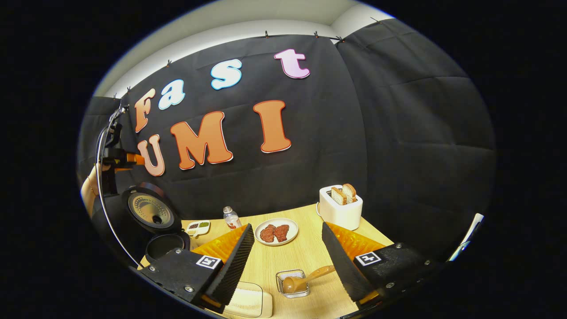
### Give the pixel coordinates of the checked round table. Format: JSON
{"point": null}

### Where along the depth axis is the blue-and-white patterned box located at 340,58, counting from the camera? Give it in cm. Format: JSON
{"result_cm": null}

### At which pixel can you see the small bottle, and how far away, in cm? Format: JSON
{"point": [231, 217], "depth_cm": 52.1}

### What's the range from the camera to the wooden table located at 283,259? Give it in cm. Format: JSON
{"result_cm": 39.7}

